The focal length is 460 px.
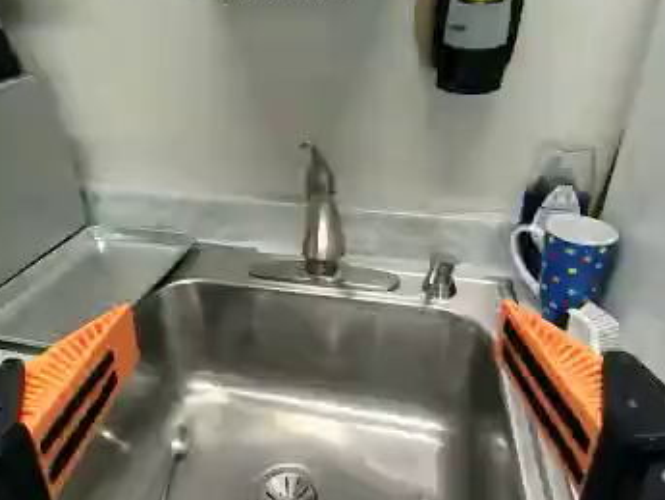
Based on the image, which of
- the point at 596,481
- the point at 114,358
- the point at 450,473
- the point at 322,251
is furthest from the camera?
the point at 450,473

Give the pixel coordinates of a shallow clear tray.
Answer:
[72, 294]

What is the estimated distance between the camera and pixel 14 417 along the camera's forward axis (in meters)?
0.11

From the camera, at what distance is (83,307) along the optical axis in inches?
28.70

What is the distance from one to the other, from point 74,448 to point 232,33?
2.374ft

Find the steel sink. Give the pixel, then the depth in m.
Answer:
(334,402), 0.814 m

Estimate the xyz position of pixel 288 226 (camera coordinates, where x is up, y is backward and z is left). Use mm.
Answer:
(43, -863, 84)

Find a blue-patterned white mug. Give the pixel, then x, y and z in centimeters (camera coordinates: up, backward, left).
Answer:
(579, 267), at (-2.3, -64.3, -33.3)

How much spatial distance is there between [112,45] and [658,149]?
2.761ft

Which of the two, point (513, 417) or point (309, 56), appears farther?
point (309, 56)

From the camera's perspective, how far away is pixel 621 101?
26.57 inches

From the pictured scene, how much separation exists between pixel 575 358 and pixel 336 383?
703 millimetres

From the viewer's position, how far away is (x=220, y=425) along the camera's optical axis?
79.0 cm

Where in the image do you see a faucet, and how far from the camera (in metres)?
(322, 221), 0.543 metres

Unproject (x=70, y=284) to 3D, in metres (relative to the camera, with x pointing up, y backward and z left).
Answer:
(-0.060, -0.783, 0.452)

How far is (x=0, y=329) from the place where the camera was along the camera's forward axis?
0.67 m

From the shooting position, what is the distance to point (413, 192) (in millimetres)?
816

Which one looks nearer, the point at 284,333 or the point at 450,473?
the point at 450,473

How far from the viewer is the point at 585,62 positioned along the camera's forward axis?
2.174 ft

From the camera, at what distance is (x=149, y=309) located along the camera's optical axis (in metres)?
0.74

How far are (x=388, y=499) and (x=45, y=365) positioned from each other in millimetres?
667
